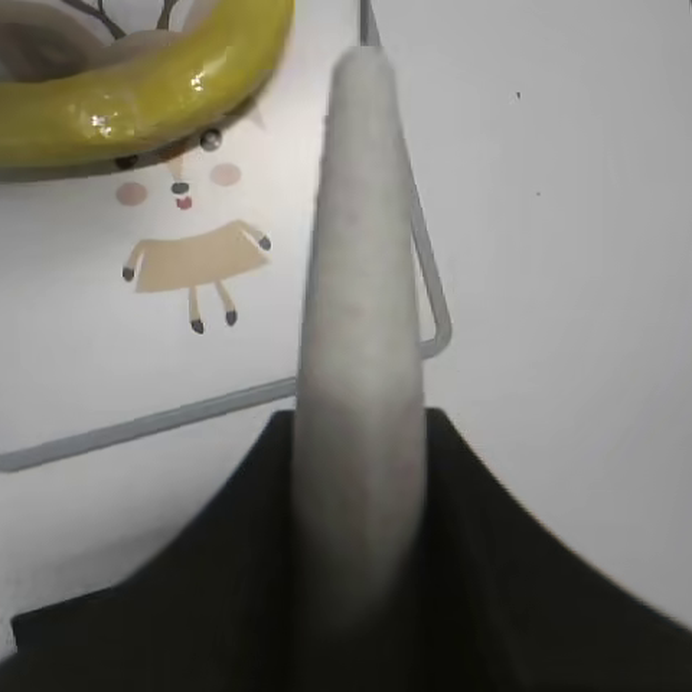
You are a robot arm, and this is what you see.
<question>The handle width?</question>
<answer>1.7 cm.</answer>
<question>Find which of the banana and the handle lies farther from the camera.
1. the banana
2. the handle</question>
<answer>1</answer>
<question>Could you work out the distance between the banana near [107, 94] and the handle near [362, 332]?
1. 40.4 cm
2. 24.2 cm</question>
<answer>2</answer>
